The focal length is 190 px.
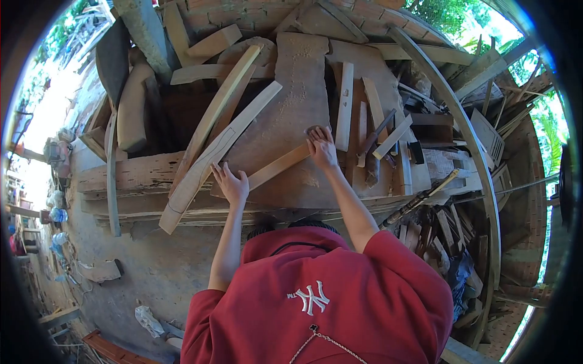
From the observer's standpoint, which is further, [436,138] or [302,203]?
[436,138]

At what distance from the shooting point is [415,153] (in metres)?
0.627

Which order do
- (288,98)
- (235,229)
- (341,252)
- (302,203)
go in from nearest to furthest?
(341,252)
(235,229)
(302,203)
(288,98)

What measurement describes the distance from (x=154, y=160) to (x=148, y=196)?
20.2 centimetres

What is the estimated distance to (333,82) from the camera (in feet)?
2.324

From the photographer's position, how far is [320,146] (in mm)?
545

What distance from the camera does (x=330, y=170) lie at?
1.810 feet

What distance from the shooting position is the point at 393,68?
89.3 centimetres

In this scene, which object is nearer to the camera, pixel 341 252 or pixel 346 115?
pixel 341 252

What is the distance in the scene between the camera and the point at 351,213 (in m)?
0.457

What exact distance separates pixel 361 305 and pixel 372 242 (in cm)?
17.7

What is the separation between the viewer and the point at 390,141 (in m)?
0.601

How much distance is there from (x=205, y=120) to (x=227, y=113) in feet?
0.305

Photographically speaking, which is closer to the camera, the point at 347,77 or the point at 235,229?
the point at 235,229

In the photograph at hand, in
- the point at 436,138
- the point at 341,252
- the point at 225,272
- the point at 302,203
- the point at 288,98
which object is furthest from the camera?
the point at 436,138

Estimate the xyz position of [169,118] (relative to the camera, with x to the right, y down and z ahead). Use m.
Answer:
(-0.734, -0.416, 0.909)

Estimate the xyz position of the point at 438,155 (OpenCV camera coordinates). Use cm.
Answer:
(74.9, -15.4, 70.4)

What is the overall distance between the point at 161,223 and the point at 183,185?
16.8 cm

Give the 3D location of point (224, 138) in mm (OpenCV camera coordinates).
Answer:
(-221, -162, 597)

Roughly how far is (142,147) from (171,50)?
57.5 centimetres

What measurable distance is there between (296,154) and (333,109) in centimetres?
25.3

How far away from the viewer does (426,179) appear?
66.1 cm

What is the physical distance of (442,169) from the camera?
2.298 feet
